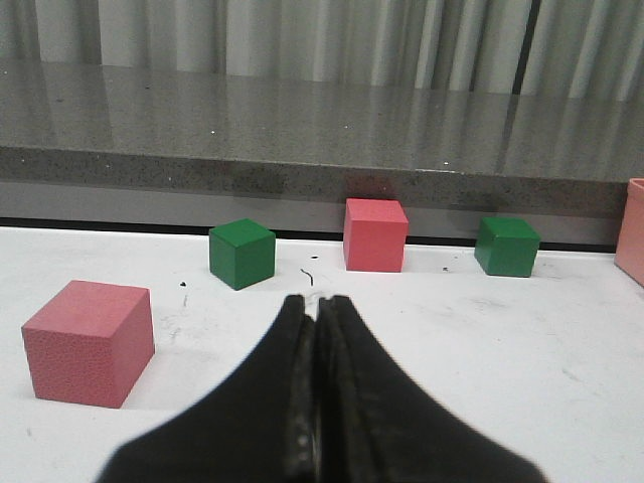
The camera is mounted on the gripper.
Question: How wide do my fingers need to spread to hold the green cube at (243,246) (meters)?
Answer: 0.064 m or so.

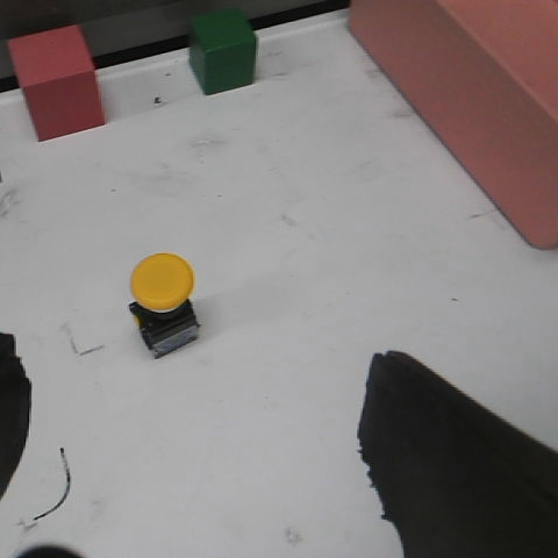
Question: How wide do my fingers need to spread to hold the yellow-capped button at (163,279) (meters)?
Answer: 0.037 m or so.

